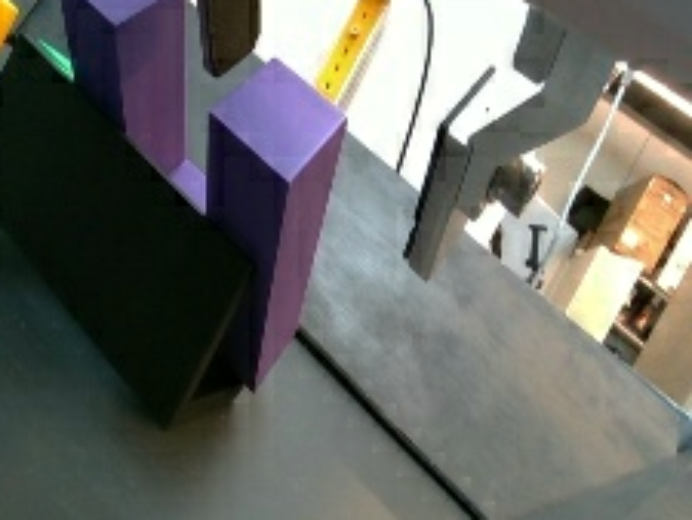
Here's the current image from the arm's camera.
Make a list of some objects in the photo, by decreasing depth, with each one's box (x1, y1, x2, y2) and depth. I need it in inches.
cardboard box: [591, 175, 689, 274]; 129.6 in
purple U-shaped block: [206, 58, 344, 391]; 5.3 in

